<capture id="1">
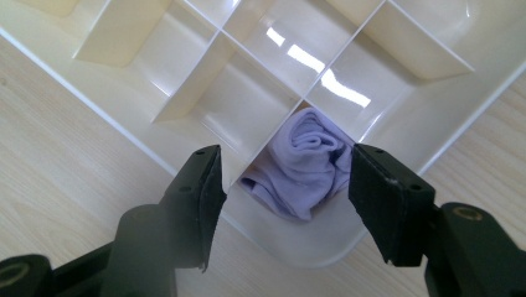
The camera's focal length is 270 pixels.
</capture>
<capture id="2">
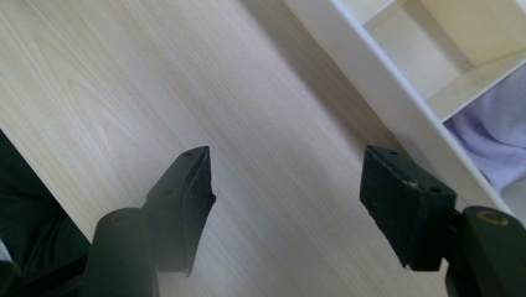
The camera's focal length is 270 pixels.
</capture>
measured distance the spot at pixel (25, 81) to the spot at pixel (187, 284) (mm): 194
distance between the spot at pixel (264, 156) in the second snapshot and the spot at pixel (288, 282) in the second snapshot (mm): 90
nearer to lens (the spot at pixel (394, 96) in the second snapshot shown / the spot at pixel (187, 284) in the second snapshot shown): spot at pixel (394, 96) in the second snapshot shown
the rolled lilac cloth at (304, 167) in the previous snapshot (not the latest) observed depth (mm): 157
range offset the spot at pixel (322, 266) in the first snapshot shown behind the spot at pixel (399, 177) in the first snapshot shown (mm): 46
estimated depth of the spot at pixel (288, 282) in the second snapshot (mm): 188
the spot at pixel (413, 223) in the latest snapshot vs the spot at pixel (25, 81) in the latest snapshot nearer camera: spot at pixel (413, 223) in the latest snapshot
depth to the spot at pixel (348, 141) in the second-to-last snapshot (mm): 145
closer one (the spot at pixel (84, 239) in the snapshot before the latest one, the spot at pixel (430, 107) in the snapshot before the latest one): spot at pixel (430, 107) in the snapshot before the latest one
